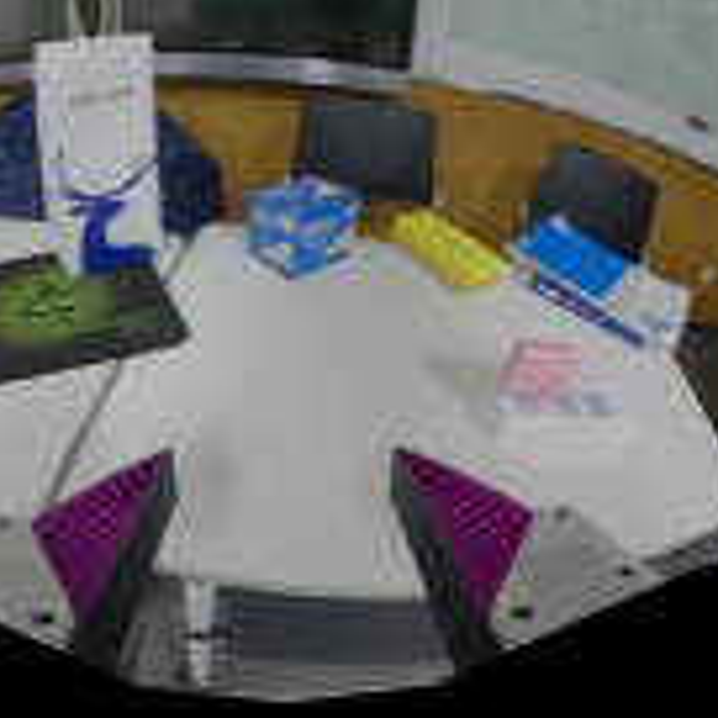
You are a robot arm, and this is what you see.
<question>In this picture, how far from the camera is the surface at (303, 340)?</question>
<answer>481 mm</answer>
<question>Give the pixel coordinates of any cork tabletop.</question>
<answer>No cork tabletop in view, so I can't say.</answer>
<question>Would you say the black mat sits under 770 mm away from the camera? Answer yes or no.</question>
<answer>yes</answer>
<question>If you measured straight from the white paper bag seen at (102, 129) to the surface at (514, 213) with a ruler, what would you get?</question>
<answer>1648 mm</answer>
<question>At which pixel can you see a blue box, and how far away, in mm?</question>
<answer>(303, 224), 519 mm</answer>
<question>Nearer to camera: the surface at (261, 345), or the surface at (446, 319)?</question>
<answer>the surface at (261, 345)</answer>
<question>Depth-wise, which is further back, the white tabletop seen at (303, 356) or the surface at (361, 50)?</question>
<answer>the surface at (361, 50)</answer>
